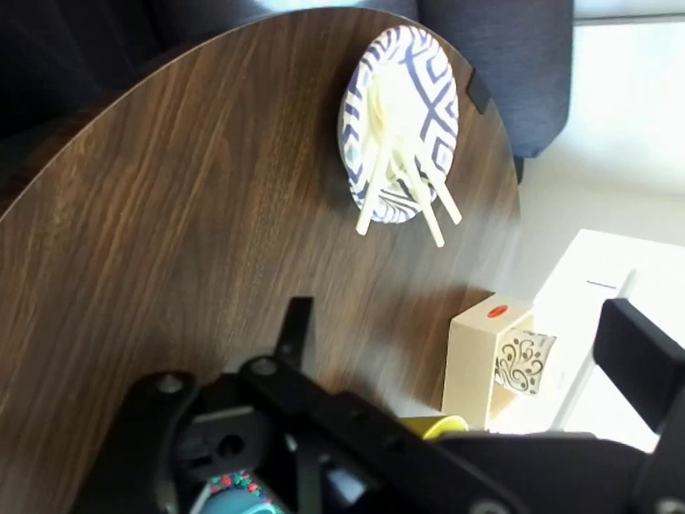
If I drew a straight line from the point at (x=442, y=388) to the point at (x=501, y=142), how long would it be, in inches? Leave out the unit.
12.3
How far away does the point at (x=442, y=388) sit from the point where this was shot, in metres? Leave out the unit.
0.658
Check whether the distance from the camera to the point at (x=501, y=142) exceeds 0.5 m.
yes
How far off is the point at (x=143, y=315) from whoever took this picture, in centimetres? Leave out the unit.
31.0
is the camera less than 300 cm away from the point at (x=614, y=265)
yes
